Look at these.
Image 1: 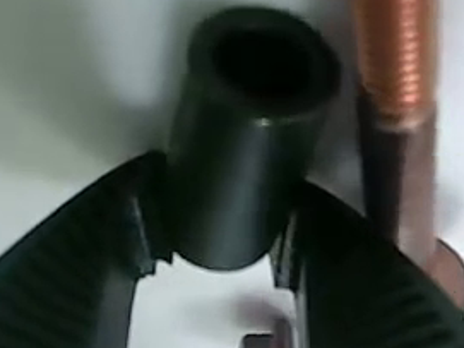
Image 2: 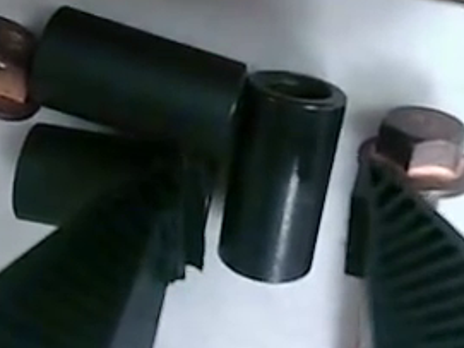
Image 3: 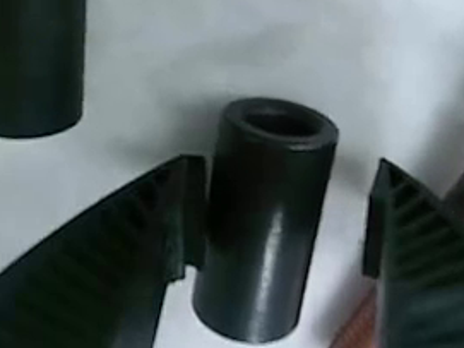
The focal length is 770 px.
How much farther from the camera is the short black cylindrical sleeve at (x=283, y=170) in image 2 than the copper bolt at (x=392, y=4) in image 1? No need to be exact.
0.04 metres
